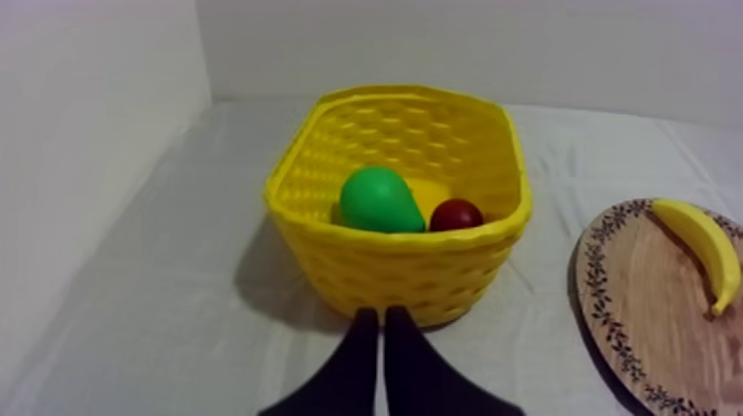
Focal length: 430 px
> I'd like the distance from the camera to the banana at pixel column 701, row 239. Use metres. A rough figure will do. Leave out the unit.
0.33
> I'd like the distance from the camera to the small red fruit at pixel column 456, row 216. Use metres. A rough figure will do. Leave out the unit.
0.33
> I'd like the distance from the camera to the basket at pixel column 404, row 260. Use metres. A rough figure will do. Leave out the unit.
0.25
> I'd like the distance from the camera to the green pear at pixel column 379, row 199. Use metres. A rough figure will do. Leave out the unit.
0.33
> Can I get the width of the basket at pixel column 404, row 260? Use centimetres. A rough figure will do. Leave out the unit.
18
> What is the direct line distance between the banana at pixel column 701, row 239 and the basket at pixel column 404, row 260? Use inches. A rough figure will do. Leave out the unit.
12
